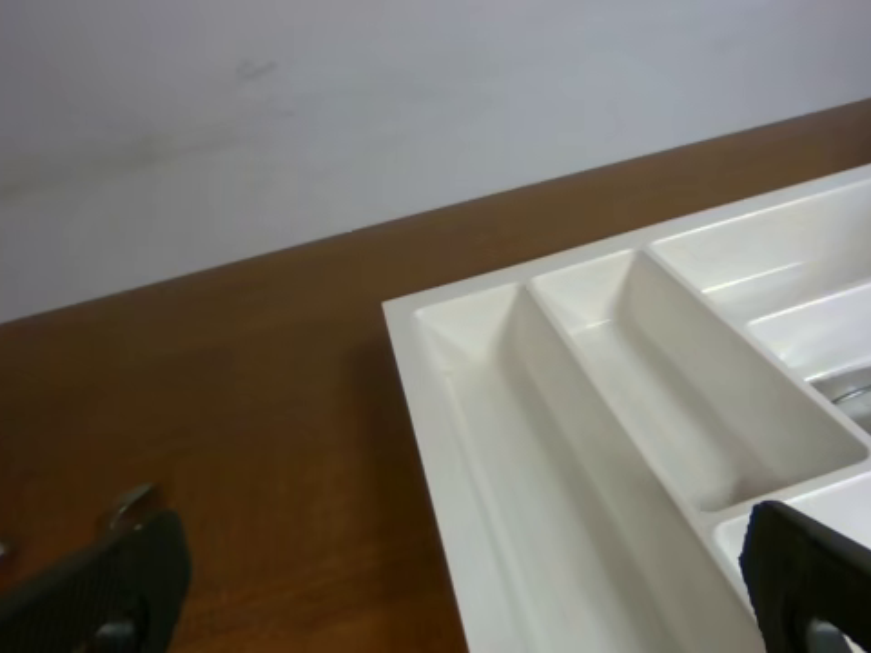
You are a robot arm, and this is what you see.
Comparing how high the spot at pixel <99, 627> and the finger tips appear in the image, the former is lower.
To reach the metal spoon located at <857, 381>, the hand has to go right.
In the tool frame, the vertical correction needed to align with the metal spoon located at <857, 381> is 3.7 inches down.
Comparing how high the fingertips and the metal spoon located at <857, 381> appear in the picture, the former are lower.
